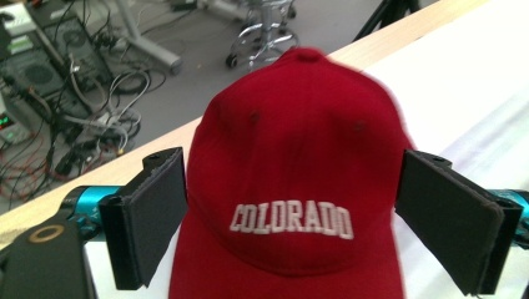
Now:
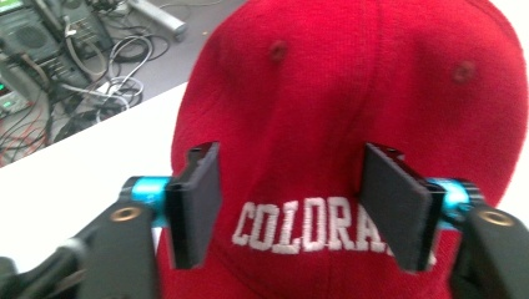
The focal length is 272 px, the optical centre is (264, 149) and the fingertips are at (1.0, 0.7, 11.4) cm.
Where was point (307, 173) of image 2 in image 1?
[273, 186]
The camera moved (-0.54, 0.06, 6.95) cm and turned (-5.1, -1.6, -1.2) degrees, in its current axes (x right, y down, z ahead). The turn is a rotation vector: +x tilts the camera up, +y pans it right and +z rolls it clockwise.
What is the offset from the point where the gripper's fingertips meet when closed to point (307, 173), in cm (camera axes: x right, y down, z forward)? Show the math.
Match in image 1: (273, 186)
Lens distortion: small
Without the rotation = (273, 186) rotated by (5.1, 1.6, 1.2) degrees = (280, 162)
Shift in x = 280 - 307 = -27 px
Pixels from centre = 280 - 264 = 16 px
Depth = (focal length * move right - pixels from centre * move ahead) / shift = (272 * (-0.54) - 16 * 6.95) / (-27) = (-146.88 - 111.2) / (-27) = -258.08 / (-27) = 9.6 cm
Right of the camera = (x - centre x) * depth / focal length = (307 - 264) * 9.6 / 272 = 1.5 cm
Down from the camera = (y - centre y) * depth / focal length = (173 - 149) * 9.6 / 272 = 0.8 cm
From the fingertips = (right, down, depth) - fingertips = (1.5, 0.8, 9.6) - (1.0, 0.7, 11.4) = (0.5, 0.1, -1.8) cm
Between the fingers? yes
